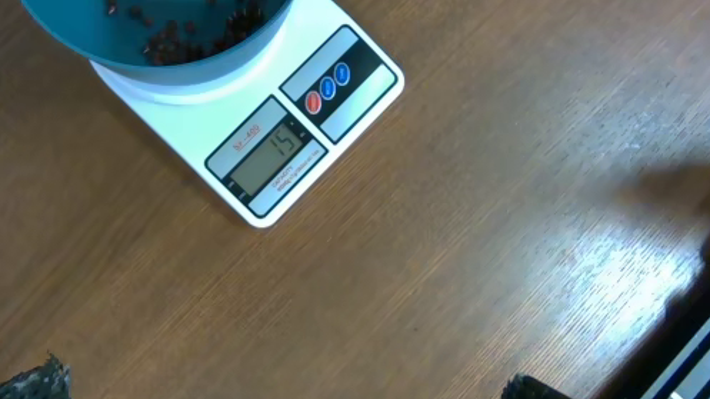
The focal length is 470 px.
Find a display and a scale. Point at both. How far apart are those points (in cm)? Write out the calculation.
Display: pixel (280, 146), depth ≈ 31.8 cm
Scale: pixel (260, 125), depth ≈ 31.7 cm
Gap across the image ≈ 2.0 cm
Depth gap = 31.8 − 31.7 = 0.1 cm
Straight-line distance = √(gap across the image² + depth gap²) = √(2.0² + 0.1²) = 2.0 cm
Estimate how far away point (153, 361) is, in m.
0.319
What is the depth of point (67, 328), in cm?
32.0
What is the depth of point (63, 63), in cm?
34.0
